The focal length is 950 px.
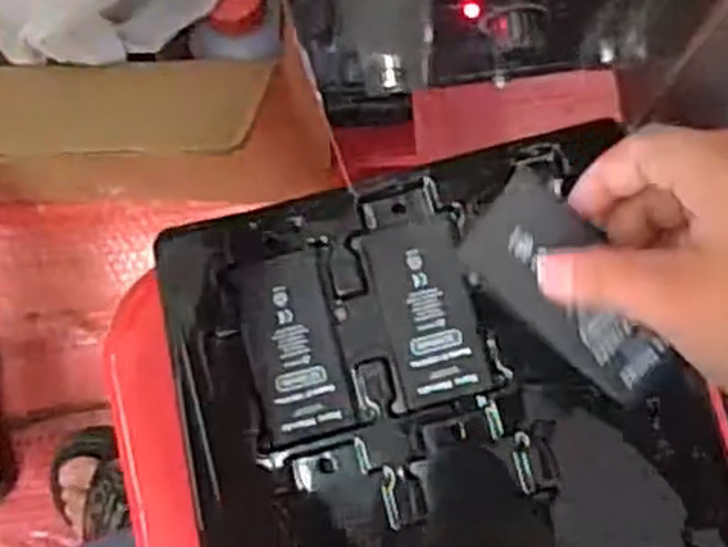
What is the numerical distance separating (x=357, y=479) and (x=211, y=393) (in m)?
0.08

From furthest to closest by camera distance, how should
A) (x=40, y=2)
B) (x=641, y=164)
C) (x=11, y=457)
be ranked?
(x=11, y=457), (x=40, y=2), (x=641, y=164)

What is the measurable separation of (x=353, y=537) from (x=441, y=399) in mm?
74

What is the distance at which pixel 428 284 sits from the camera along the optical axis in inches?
17.50

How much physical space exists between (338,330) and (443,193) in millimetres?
81

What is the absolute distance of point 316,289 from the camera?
1.469 feet

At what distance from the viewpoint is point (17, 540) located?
0.95m

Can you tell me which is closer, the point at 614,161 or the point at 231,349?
the point at 614,161

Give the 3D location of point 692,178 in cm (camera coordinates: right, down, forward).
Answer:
(10.7, -3.1, 30.5)

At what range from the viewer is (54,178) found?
0.94m

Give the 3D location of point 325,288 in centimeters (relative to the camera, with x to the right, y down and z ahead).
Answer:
(-1.8, 0.7, 44.8)

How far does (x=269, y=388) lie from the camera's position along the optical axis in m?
0.44

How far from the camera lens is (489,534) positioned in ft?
1.39

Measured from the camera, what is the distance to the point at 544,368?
1.406 feet

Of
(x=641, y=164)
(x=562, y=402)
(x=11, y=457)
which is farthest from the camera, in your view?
(x=11, y=457)

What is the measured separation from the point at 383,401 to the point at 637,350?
0.14 m

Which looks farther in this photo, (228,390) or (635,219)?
(228,390)

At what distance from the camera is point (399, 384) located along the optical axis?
438mm

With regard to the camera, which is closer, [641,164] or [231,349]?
[641,164]

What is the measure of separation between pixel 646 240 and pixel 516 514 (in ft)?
0.49

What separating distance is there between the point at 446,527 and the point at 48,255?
2.179ft

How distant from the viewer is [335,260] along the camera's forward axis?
1.472ft

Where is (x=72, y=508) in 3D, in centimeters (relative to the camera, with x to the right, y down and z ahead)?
(-22.9, 18.4, 75.3)
